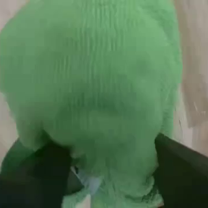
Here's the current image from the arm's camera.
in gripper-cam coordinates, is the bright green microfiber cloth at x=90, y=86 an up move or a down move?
Aiming the end effector at the bright green microfiber cloth at x=90, y=86 requires, in the camera image, a move up.

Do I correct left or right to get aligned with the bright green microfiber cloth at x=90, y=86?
Horizontally, the bright green microfiber cloth at x=90, y=86 is offset from the gripper to the left.

